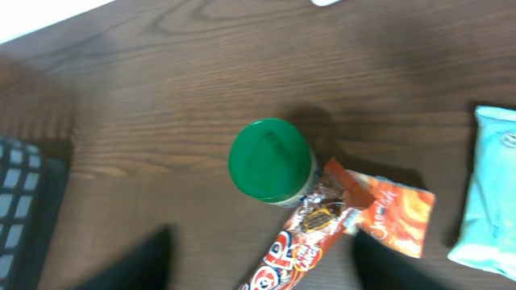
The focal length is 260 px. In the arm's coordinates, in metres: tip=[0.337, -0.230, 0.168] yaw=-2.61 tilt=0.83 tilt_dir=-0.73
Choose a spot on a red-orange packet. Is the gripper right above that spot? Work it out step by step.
Red-orange packet: at (326, 213)
Spot straight below the gripper: (311, 235)
Gap right in the image ≈ 0.014 m
Gap up in the image ≈ 0.018 m
Image right, in the arm's axes = (cos(yaw), sin(yaw)) = (cos(-2.61), sin(-2.61)) = (-0.862, -0.507)
Image up, in the arm's axes = (-sin(yaw), cos(yaw)) = (0.507, -0.862)
Move = gap right · image right + gap up · image up = 0.014 · (-0.862, -0.507) + 0.018 · (0.507, -0.862) = (-0.003, -0.023) m
Target = tip + move = (0.337, -0.230) + (-0.003, -0.023) = (0.334, -0.253) m
Distance to move = √((-0.003)² + (-0.023)²) = 0.023 m
Lined up (within 0.02 m)? 0.023 ≥ 0.02, so no
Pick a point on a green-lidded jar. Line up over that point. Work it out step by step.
Green-lidded jar: at (272, 162)
Spot straight below the gripper: (311, 235)
Gap right in the image ≈ -0.021 m
Gap up in the image ≈ 0.055 m
Image right, in the arm's axes = (cos(yaw), sin(yaw)) = (cos(-2.61), sin(-2.61)) = (-0.862, -0.507)
Image up, in the arm's axes = (-sin(yaw), cos(yaw)) = (0.507, -0.862)
Move = gap right · image right + gap up · image up = -0.021 · (-0.862, -0.507) + 0.055 · (0.507, -0.862) = (0.046, -0.037) m
Target = tip + move = (0.337, -0.230) + (0.046, -0.037) = (0.383, -0.267) m
Distance to move = √(0.046² + (-0.037)²) = 0.059 m
Lined up before moving (within 0.02 m)? 0.059 ≥ 0.02, so no
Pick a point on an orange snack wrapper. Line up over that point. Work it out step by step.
Orange snack wrapper: at (395, 217)
Spot straight below the gripper: (311, 235)
Gap right in the image ≈ 0.068 m
Gap up in the image ≈ 0.013 m
Image right, in the arm's axes = (cos(yaw), sin(yaw)) = (cos(-2.61), sin(-2.61)) = (-0.862, -0.507)
Image up, in the arm's axes = (-sin(yaw), cos(yaw)) = (0.507, -0.862)
Move = gap right · image right + gap up · image up = 0.068 · (-0.862, -0.507) + 0.013 · (0.507, -0.862) = (-0.052, -0.046) m
Target = tip + move = (0.337, -0.230) + (-0.052, -0.046) = (0.285, -0.276) m
Distance to move = √((-0.052)² + (-0.046)²) = 0.069 m
Lined up before moving (within 0.02 m)? 0.069 ≥ 0.02, so no
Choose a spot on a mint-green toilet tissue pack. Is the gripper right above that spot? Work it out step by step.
Mint-green toilet tissue pack: at (484, 249)
Spot straight below the gripper: (311, 235)
Gap right in the image ≈ 0.126 m
Gap up in the image ≈ -0.009 m
Image right, in the arm's axes = (cos(yaw), sin(yaw)) = (cos(-2.61), sin(-2.61)) = (-0.862, -0.507)
Image up, in the arm's axes = (-sin(yaw), cos(yaw)) = (0.507, -0.862)
Move = gap right · image right + gap up · image up = 0.126 · (-0.862, -0.507) + (-0.009) · (0.507, -0.862) = (-0.113, -0.056) m
Target = tip + move = (0.337, -0.230) + (-0.113, -0.056) = (0.224, -0.286) m
Distance to move = √((-0.113)² + (-0.056)²) = 0.126 m
Lined up (within 0.02 m)? 0.126 ≥ 0.02, so no
